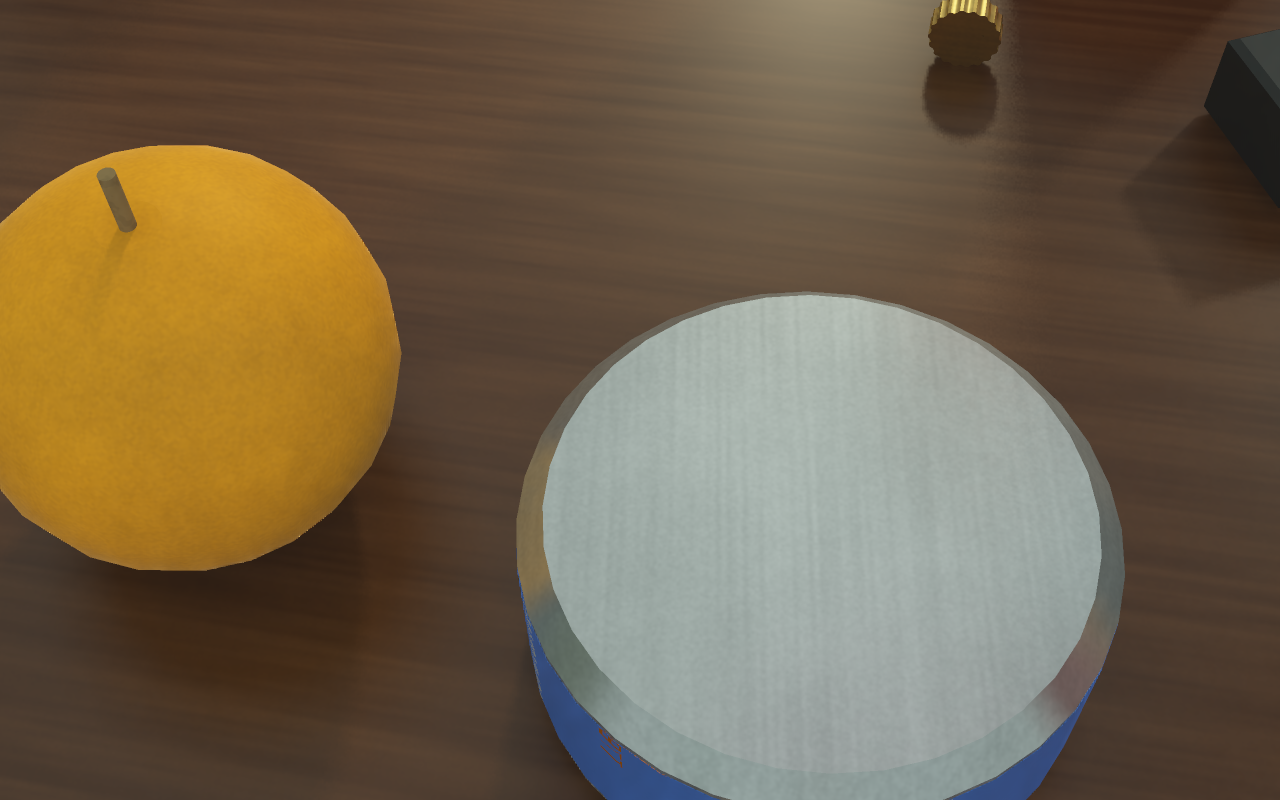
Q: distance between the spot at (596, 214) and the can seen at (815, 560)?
~4.2 inches
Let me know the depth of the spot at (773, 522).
~8.5 inches
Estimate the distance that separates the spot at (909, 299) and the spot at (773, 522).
~3.2 inches
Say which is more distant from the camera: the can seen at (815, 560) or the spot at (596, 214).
The spot at (596, 214)
